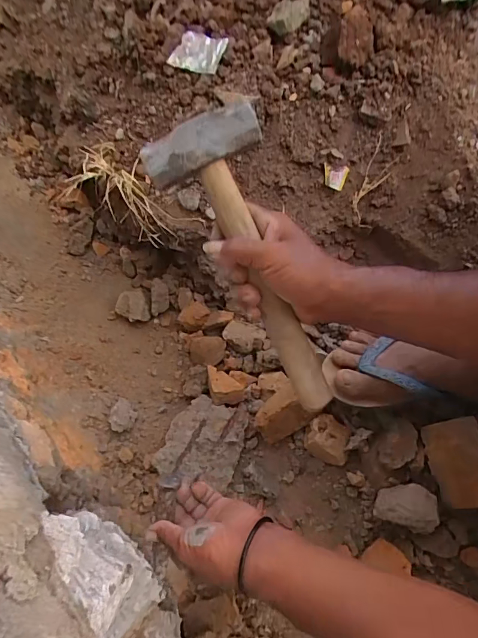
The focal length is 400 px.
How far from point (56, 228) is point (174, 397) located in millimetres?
457

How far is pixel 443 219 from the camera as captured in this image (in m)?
0.548

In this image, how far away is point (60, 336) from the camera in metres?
0.739

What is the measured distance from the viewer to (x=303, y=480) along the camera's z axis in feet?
2.020

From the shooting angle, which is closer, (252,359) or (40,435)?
(40,435)

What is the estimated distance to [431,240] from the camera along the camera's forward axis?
0.561m

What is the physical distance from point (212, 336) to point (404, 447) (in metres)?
0.339

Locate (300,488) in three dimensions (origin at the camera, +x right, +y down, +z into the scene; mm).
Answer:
(94, 256, 613)

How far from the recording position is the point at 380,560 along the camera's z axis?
55.3 cm

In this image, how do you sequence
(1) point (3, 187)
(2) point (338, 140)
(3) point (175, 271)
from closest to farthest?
1. (2) point (338, 140)
2. (3) point (175, 271)
3. (1) point (3, 187)

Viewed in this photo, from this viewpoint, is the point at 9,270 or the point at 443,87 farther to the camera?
the point at 9,270

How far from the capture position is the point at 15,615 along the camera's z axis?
181 millimetres

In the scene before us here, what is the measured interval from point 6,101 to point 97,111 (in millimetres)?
459

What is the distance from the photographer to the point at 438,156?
0.547m

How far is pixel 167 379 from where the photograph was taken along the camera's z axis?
70.2 cm

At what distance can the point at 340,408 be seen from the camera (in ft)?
2.017

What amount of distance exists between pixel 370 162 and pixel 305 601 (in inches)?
20.73

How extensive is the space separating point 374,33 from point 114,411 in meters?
0.662

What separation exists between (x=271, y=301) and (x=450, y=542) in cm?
42.4

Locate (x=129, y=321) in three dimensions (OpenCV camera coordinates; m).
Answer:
(-0.203, 0.005, 0.748)

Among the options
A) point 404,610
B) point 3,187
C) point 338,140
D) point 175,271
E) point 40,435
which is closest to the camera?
point 404,610

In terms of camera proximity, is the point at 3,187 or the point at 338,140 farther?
the point at 3,187

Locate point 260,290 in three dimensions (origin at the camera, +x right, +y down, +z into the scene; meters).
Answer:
(0.019, -0.025, 0.355)
